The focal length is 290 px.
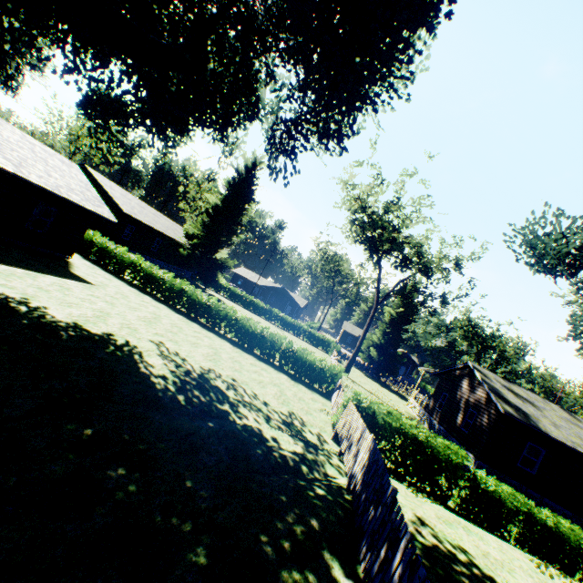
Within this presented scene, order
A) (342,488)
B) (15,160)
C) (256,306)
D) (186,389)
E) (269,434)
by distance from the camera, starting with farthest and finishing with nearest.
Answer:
(256,306)
(15,160)
(186,389)
(269,434)
(342,488)

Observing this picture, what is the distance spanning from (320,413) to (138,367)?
9.05 meters

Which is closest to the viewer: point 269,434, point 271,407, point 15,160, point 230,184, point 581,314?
point 269,434

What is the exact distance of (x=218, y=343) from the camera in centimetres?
1762

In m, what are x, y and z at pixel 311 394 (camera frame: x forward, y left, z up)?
(17.30, -1.22, -6.13)

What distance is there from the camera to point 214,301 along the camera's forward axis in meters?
21.5

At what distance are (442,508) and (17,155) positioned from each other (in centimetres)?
2456

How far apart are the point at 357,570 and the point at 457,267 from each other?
1375 inches

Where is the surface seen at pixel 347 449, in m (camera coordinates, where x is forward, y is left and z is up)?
(8.80, -1.69, -4.77)

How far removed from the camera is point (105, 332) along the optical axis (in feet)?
36.0

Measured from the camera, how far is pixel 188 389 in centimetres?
998

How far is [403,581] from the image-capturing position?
3523 mm

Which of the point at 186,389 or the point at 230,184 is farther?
the point at 230,184

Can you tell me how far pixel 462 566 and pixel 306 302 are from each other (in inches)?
2864

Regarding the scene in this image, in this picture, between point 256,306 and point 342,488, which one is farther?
point 256,306

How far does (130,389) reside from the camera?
324 inches

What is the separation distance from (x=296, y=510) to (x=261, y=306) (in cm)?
4105

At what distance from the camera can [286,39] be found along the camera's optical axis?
1556 centimetres

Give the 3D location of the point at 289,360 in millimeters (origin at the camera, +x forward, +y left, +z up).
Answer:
(19812, 155, -4675)

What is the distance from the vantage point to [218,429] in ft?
25.3

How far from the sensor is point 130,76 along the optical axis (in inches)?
459

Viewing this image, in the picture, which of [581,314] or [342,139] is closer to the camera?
[342,139]

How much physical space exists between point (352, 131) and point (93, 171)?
27845 mm
